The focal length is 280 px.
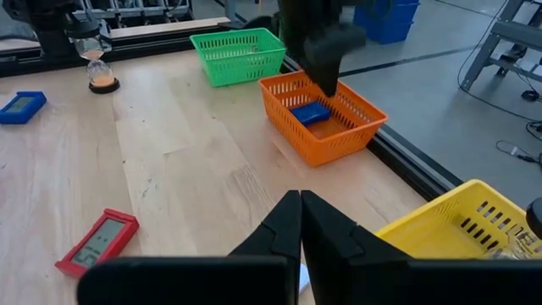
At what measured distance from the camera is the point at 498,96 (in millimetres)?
2097

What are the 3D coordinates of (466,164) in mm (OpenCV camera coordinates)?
(1058, 50, 1538)

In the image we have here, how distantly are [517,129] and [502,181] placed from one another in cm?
60.4

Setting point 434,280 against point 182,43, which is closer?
point 434,280

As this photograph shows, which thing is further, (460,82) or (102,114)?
(460,82)

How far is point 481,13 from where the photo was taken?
3.41 meters

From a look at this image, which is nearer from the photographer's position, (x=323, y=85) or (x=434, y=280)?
(x=434, y=280)

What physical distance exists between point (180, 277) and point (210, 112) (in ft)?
1.34

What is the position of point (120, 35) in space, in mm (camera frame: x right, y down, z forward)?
(-331, -258, 592)

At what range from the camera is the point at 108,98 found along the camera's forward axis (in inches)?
17.34

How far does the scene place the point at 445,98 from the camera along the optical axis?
203.4 centimetres

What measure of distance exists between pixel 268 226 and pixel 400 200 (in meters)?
0.28

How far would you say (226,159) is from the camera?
0.35 meters

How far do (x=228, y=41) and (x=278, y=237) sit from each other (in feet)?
1.76

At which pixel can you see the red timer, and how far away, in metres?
(96, 241), 0.250 metres

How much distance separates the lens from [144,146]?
1.194ft

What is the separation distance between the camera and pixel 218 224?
0.935 ft

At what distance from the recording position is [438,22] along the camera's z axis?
321.2 cm
